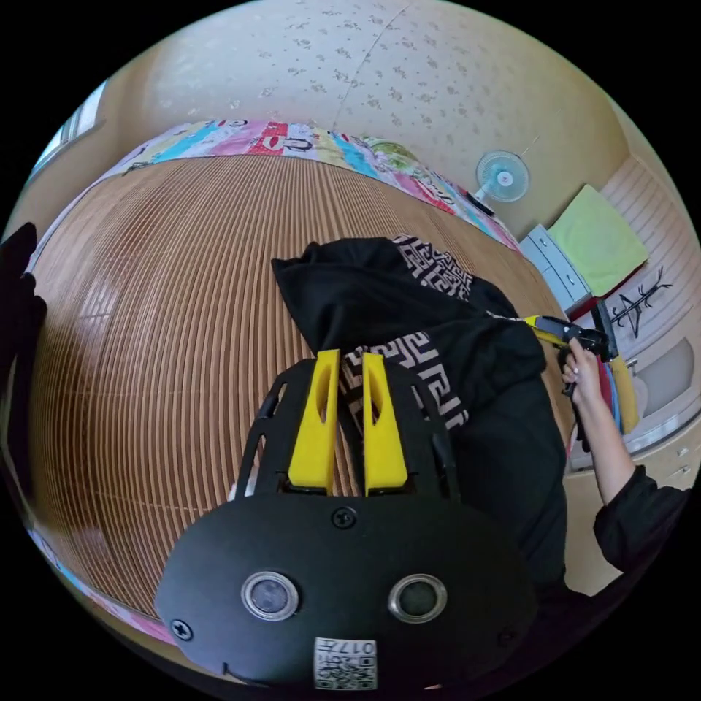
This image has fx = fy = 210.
A string stretched from point (528,274) to point (346,469) would measure 1.049 meters.
Seen from the camera, point (464,279) lies further off than point (212,461) by about 0.214 meters.
Point (190,303) is at a depth of 0.162 meters.
A straight line from point (464,279) to point (521,298) would be 0.365 meters long.
